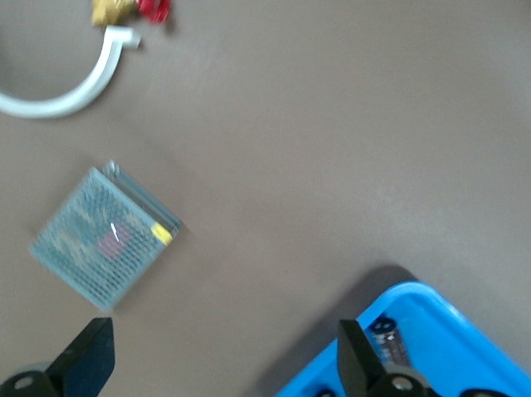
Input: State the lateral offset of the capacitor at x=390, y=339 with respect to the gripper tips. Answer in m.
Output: 0.156 meters right
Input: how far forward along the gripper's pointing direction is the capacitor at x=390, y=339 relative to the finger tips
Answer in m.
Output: 0.221 meters
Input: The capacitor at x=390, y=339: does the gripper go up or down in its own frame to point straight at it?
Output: down
